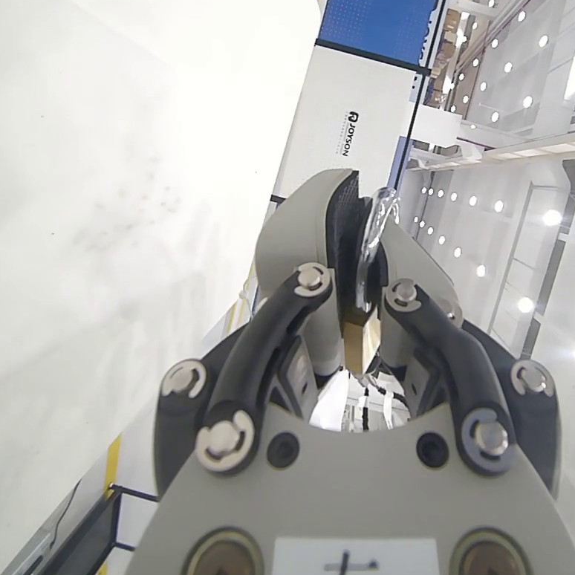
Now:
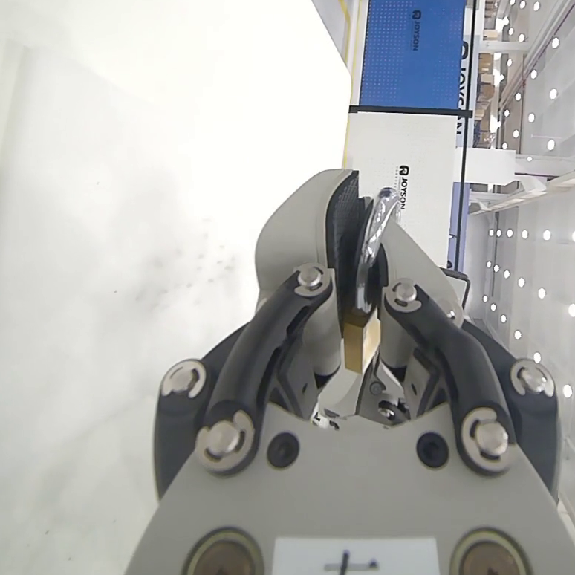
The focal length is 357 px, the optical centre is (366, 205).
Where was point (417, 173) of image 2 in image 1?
[365, 121]
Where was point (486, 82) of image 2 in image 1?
[448, 41]
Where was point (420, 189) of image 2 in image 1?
[366, 138]
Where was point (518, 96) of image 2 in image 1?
[475, 61]
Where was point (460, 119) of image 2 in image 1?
[417, 75]
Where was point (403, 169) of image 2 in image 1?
[353, 115]
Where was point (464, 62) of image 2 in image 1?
[433, 14]
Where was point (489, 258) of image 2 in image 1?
[418, 213]
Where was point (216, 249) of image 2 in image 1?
[162, 189]
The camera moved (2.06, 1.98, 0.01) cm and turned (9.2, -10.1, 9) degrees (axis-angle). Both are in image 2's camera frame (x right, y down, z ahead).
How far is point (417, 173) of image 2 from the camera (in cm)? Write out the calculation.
Same point in image 1: (365, 121)
Lens distortion: small
With the camera's turn undone = (365, 121) rotated by (-9.2, 10.1, -9) degrees = (419, 175)
Parallax in x = 419 - 417 = 2 px, too small to triangulate
Depth by eye ~ 296.1 cm
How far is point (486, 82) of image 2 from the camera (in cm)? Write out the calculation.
Same point in image 1: (448, 41)
Lens distortion: small
With the camera's turn undone = (448, 41) rotated by (-9.2, 10.1, -9) degrees = (487, 85)
Parallax in y = 85 - 82 = 3 px, too small to triangulate
Depth by eye ~ 596.3 cm
